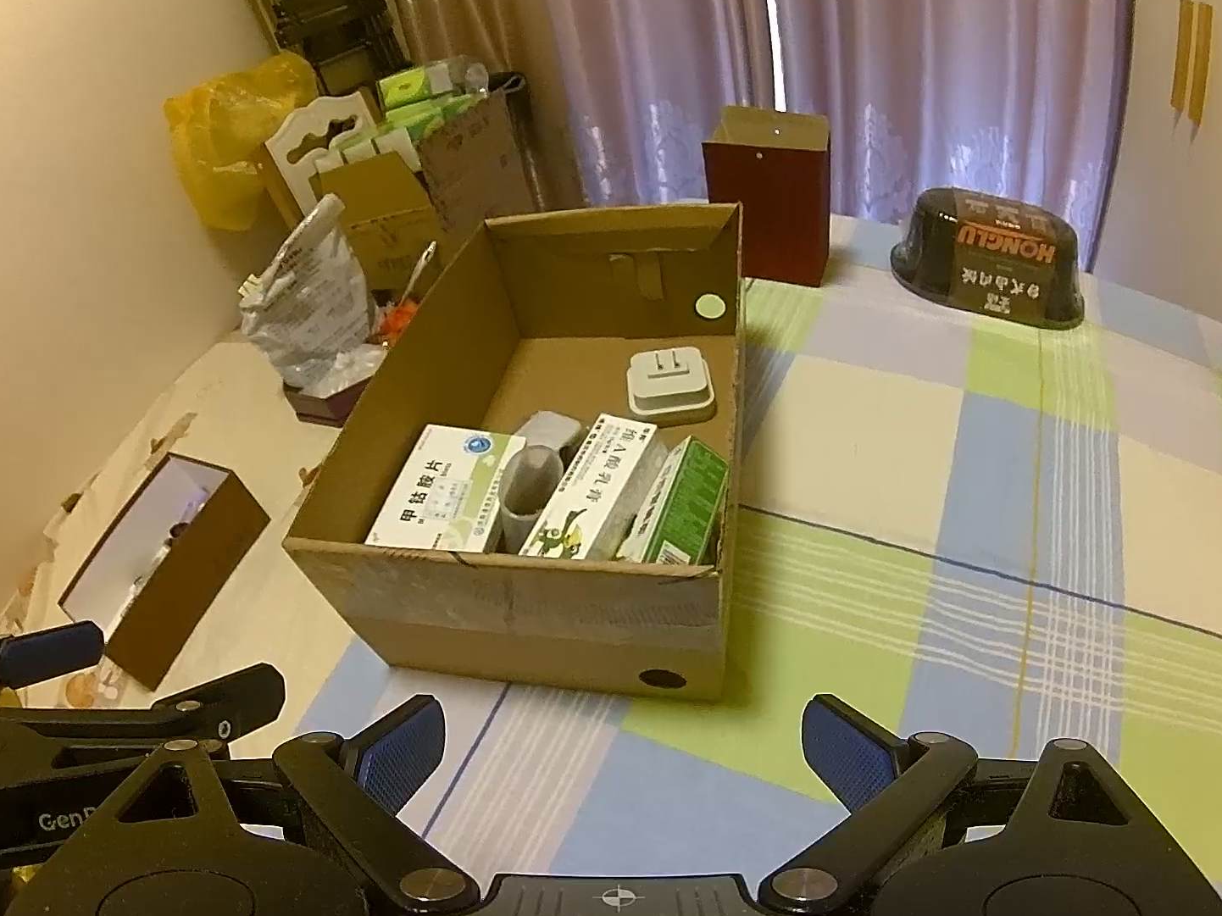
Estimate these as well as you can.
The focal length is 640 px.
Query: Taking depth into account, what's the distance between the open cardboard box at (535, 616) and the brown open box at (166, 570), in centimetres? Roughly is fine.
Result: around 75 cm
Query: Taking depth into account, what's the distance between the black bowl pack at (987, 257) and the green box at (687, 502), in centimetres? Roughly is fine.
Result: around 42 cm
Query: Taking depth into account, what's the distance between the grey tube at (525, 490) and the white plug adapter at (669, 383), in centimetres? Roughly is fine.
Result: around 16 cm
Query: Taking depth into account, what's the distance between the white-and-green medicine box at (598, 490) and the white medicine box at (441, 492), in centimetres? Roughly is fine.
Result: around 10 cm
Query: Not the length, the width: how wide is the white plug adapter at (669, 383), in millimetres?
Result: around 62 mm
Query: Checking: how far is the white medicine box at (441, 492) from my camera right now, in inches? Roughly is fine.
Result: around 15 in
